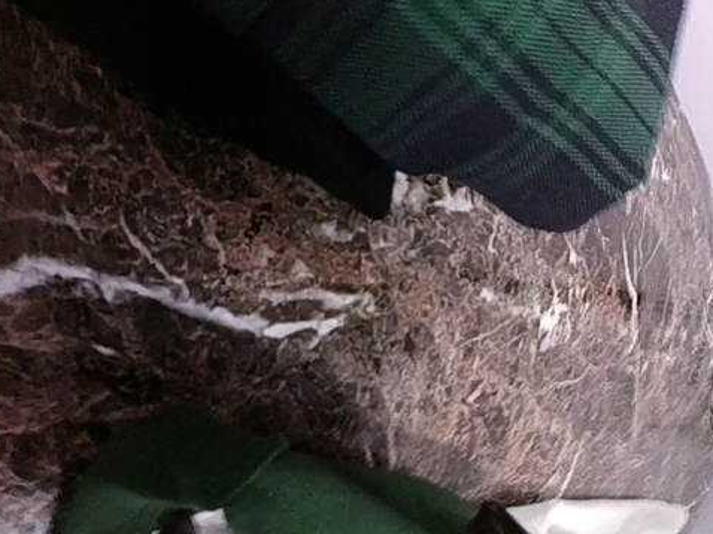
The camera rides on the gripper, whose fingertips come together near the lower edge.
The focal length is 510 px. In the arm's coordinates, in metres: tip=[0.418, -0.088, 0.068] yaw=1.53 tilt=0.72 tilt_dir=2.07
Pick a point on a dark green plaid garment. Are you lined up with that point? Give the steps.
Dark green plaid garment: at (490, 39)
Spot straight below the gripper: (250, 468)
Error right in the picture ≈ 0.024 m
Error up in the picture ≈ 0.095 m
Picture right, in the arm's axes = (cos(yaw), sin(yaw)) = (cos(1.53), sin(1.53)) = (0.041, 0.999)
Picture up, in the arm's axes = (-sin(yaw), cos(yaw)) = (-0.999, 0.041)
Move = error right × picture right + error up × picture up = 0.024 × (0.041, 0.999) + 0.095 × (-0.999, 0.041) = (-0.094, 0.028) m
New position = tip + move = (0.418, -0.088) + (-0.094, 0.028) = (0.324, -0.060) m
Length of the move = √((-0.094)² + 0.028²) = 0.098 m
Lined up (within 0.02 m)? 0.098 ≥ 0.02, so no
